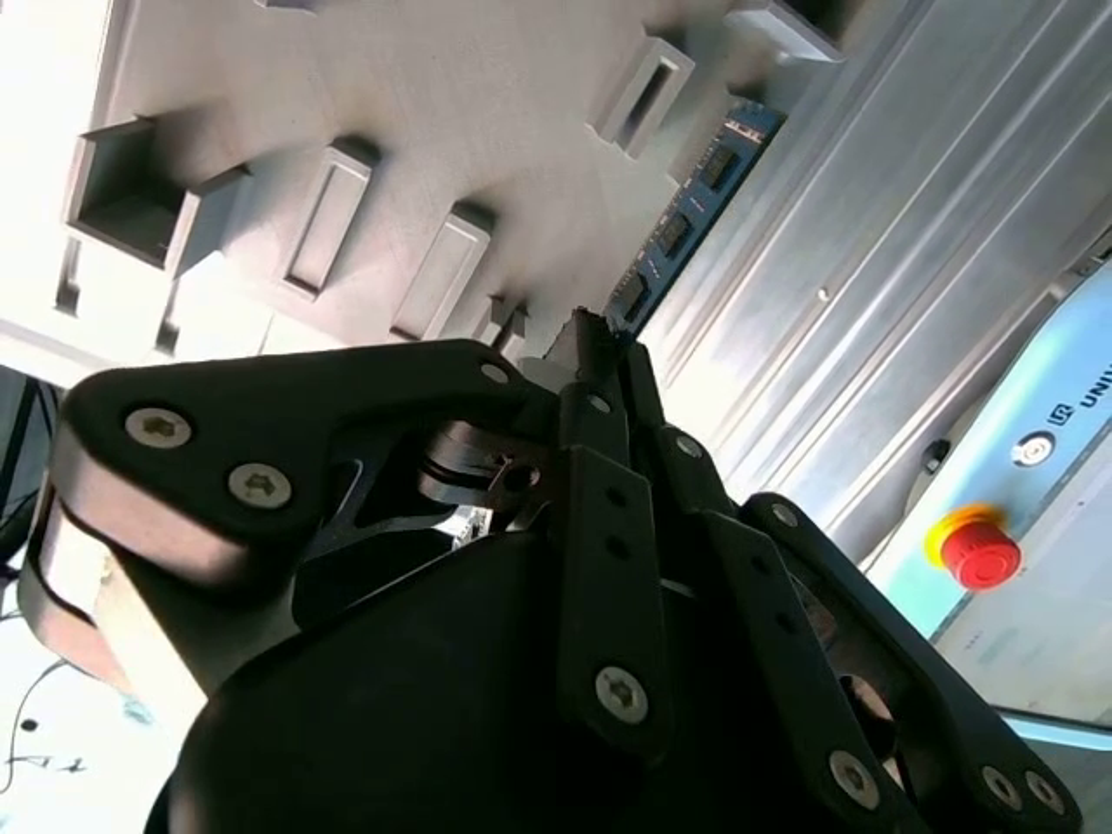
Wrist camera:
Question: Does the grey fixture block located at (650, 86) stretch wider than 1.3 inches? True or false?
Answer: False.

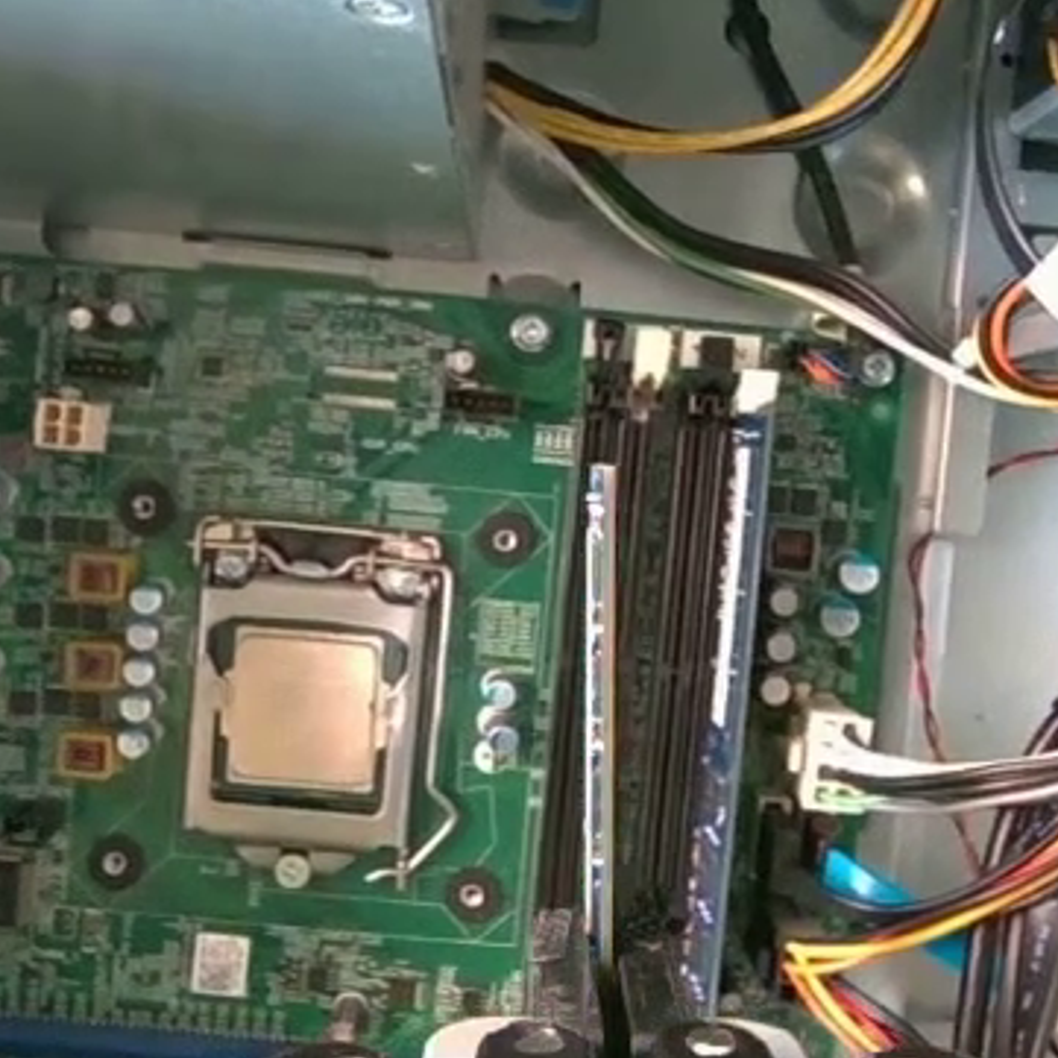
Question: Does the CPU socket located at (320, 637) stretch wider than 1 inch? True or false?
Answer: True.

